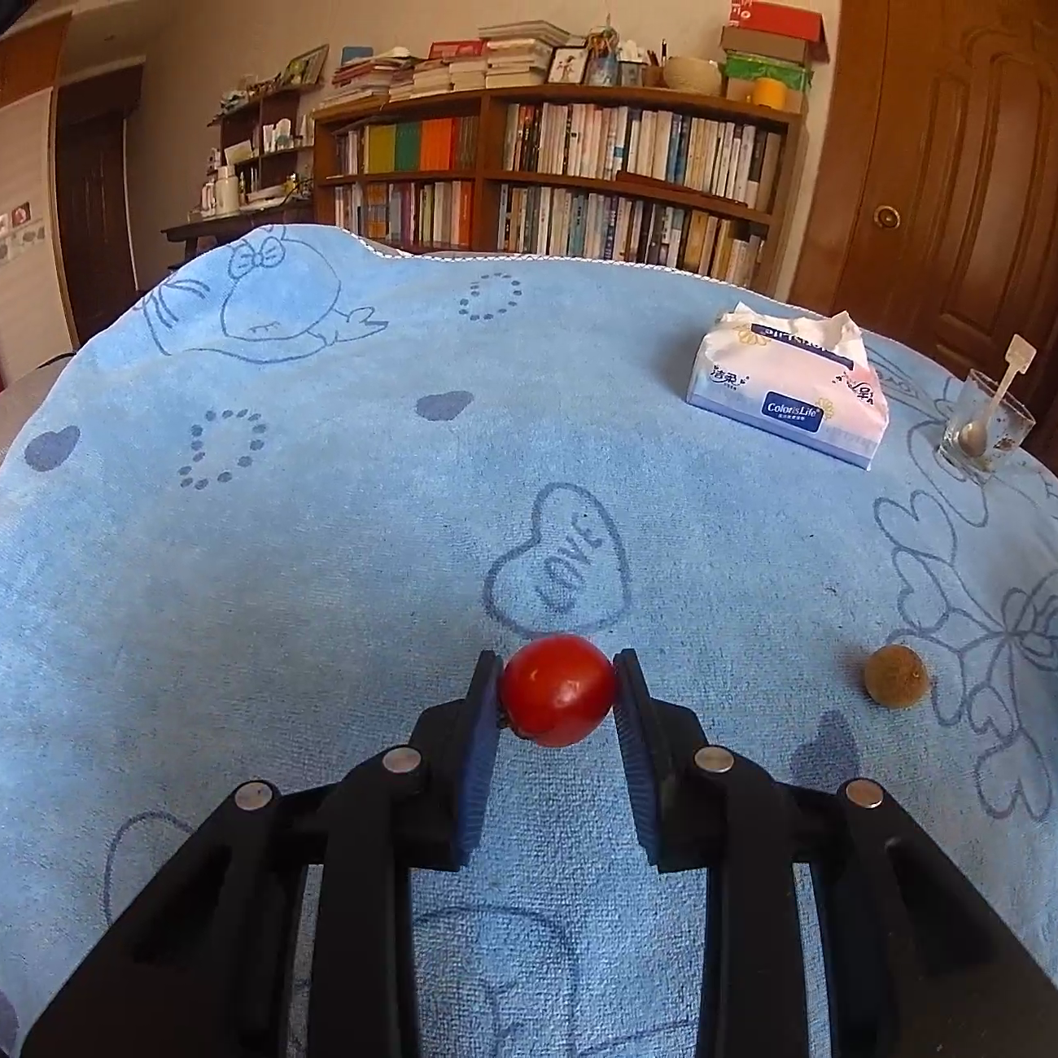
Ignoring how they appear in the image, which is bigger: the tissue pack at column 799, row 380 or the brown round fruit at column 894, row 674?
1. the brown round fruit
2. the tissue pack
2. the tissue pack

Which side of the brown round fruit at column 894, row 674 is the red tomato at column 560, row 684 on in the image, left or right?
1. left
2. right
1. left

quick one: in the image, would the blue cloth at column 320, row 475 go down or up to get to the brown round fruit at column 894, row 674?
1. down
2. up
1. down

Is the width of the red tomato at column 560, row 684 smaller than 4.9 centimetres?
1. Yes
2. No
1. Yes

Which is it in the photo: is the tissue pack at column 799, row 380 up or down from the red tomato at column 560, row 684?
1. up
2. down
1. up

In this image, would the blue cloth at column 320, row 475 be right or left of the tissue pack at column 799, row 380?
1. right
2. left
2. left

